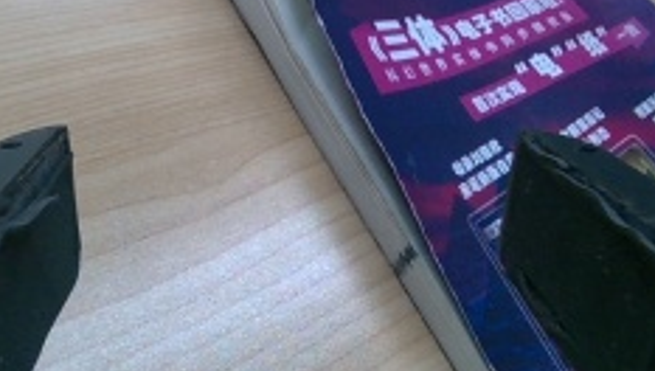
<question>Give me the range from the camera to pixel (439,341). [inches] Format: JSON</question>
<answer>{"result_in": 6.6}</answer>
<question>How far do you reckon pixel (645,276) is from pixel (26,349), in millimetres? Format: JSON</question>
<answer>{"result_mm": 80}</answer>
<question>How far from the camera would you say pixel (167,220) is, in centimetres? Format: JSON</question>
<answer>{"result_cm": 16.5}</answer>
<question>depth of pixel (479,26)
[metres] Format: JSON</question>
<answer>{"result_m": 0.236}</answer>
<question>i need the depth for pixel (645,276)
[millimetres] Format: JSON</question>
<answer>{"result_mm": 78}</answer>
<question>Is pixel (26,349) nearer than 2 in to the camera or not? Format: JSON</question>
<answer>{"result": false}</answer>
